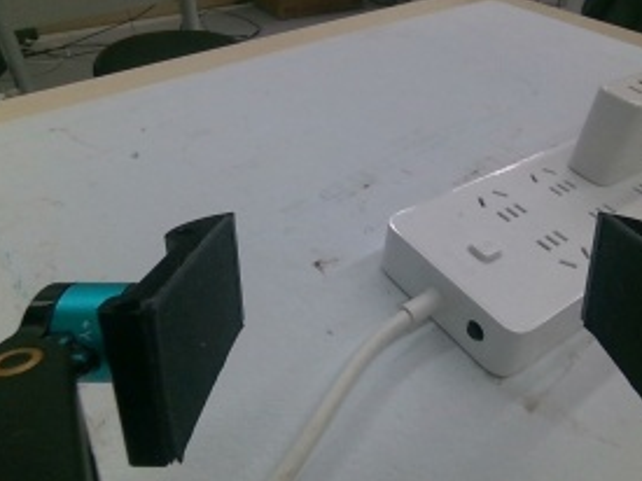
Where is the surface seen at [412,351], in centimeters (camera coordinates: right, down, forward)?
(4.0, 4.8, 21.9)

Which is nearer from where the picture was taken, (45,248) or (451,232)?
(451,232)

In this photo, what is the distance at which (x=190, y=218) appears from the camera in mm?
288

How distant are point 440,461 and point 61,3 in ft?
5.917

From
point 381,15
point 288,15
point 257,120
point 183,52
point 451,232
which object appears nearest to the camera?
point 451,232

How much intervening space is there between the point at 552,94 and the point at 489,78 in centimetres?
5.7

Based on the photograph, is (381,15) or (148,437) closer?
(148,437)

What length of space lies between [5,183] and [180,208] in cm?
10.7

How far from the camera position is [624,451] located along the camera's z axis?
0.182 m

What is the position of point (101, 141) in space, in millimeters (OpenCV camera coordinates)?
(-144, -66, 349)

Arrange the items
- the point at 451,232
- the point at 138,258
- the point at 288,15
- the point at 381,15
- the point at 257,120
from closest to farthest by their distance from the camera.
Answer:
the point at 451,232
the point at 138,258
the point at 257,120
the point at 381,15
the point at 288,15

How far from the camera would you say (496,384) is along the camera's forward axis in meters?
0.206

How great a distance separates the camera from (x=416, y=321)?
215mm

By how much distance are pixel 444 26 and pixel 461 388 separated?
0.458m

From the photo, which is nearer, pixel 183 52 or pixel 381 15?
pixel 381 15

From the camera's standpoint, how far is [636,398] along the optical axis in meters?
0.199

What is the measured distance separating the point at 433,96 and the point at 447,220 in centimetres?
20.4

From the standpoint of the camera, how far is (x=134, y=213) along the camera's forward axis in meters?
0.291

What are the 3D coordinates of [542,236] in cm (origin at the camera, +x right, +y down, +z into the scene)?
(10.6, -0.2, 23.3)

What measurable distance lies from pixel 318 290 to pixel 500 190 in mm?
109

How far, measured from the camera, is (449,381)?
8.14 inches

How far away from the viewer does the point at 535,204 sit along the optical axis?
252 millimetres

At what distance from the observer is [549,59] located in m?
0.484
